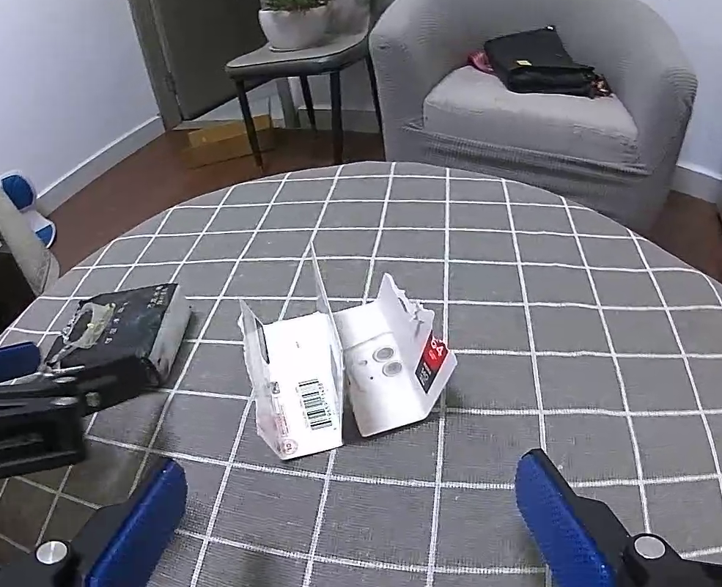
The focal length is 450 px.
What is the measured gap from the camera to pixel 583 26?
3.257 feet

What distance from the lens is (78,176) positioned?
1815 millimetres

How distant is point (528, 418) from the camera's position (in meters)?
0.169

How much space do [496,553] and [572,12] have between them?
138.9 cm

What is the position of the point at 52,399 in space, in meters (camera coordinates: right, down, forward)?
(-0.093, 0.030, 0.109)

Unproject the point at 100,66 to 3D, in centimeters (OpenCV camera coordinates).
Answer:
(-125.5, -114.6, 173.2)

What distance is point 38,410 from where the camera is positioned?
0.103 m

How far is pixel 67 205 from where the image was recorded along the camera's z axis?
1.729 metres

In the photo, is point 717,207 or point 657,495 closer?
point 657,495

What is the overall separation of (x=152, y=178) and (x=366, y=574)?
1.934 meters

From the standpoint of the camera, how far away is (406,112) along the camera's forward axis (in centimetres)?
96.6

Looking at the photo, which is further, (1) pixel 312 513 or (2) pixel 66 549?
(1) pixel 312 513

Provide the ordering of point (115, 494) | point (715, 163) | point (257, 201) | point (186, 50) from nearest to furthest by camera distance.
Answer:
point (115, 494)
point (257, 201)
point (715, 163)
point (186, 50)

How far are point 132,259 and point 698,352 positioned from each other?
0.350 metres

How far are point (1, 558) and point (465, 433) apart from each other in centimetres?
21.8

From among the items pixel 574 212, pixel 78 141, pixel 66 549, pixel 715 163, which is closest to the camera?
pixel 66 549

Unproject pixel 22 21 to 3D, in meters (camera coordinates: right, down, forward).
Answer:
(-1.437, -1.228, 1.259)

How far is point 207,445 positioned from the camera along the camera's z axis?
17.3 cm

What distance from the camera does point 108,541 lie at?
7.0 centimetres

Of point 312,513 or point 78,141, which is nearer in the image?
point 312,513

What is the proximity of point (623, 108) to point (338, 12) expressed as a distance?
919mm

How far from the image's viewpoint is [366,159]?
60.61 inches

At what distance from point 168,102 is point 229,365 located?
96.57 inches
